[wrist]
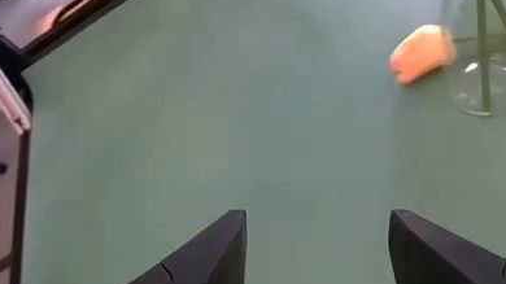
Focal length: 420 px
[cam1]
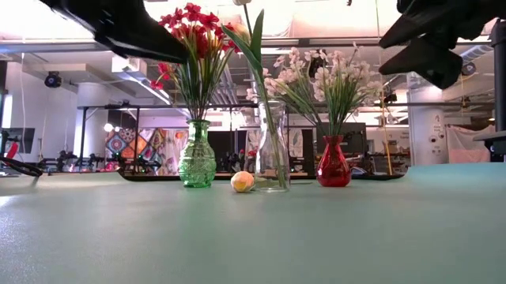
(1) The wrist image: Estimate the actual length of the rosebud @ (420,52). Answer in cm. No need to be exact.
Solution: Probably 5 centimetres.
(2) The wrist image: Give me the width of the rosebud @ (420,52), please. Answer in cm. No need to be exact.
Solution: Close to 3 centimetres.
